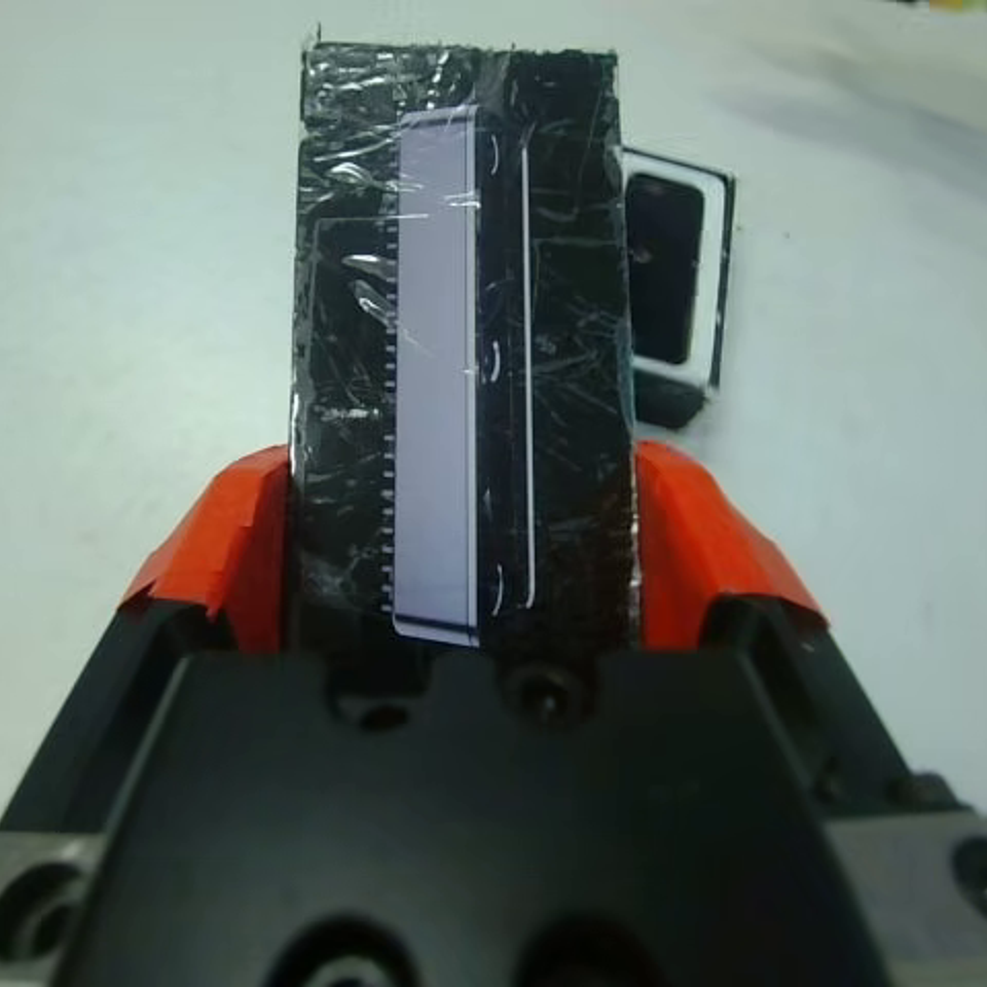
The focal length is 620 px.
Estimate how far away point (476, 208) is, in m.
0.118
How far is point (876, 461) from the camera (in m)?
0.204
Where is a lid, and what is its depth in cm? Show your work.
Position in the image: (463, 309)
Endpoints: (294, 350), (629, 357)
Span in pixels = sqrt((629 - 294)**2 + (357 - 350)**2) = 335 px
Actual span ~ 6.2 cm
Distance from the camera = focal length * actual span / span in pixels = 620 * 6.2 / 335 = 11.5 cm
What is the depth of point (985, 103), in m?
0.316
